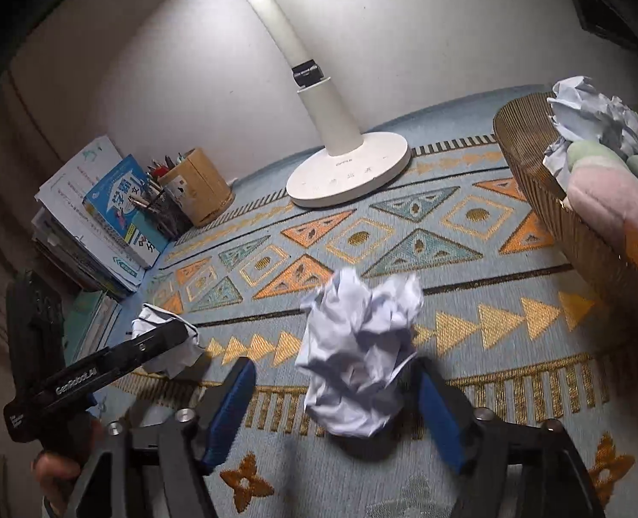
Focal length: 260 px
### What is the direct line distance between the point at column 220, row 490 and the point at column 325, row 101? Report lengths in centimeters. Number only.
39.0

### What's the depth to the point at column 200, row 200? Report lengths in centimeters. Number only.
40.1

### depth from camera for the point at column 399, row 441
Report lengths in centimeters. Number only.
10.3

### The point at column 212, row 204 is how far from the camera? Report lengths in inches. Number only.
16.3

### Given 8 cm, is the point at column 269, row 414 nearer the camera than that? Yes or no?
no

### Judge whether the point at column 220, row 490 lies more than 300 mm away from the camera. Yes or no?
no

